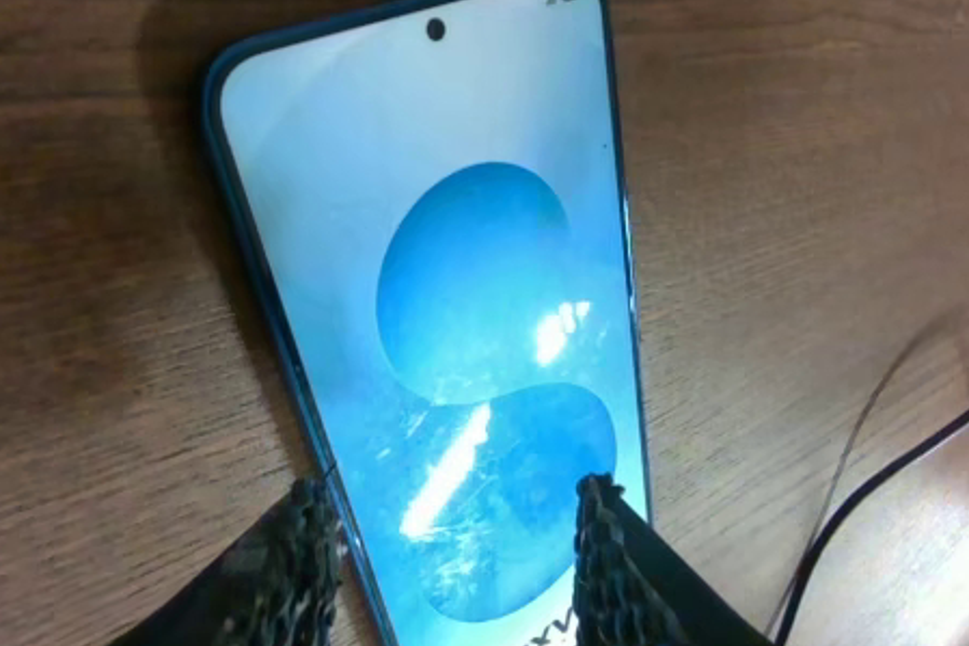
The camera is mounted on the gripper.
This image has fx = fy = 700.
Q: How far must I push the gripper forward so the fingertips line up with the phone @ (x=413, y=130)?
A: Roughly 0.037 m ahead of the tips.
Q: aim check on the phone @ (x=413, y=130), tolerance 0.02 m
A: no
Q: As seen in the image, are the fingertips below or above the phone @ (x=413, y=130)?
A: The fingertips appear below the phone @ (x=413, y=130) in the image.
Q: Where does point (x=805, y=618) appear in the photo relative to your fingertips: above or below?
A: In the photo, point (x=805, y=618) is below the fingertips.
